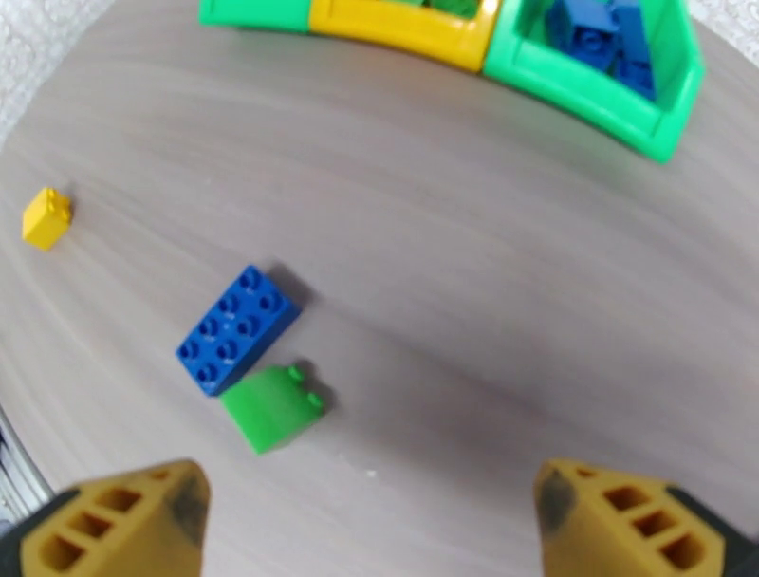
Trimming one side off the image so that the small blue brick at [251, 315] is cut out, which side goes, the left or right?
left
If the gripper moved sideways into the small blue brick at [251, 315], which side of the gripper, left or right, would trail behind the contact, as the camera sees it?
right
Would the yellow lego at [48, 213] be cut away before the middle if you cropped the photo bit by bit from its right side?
no
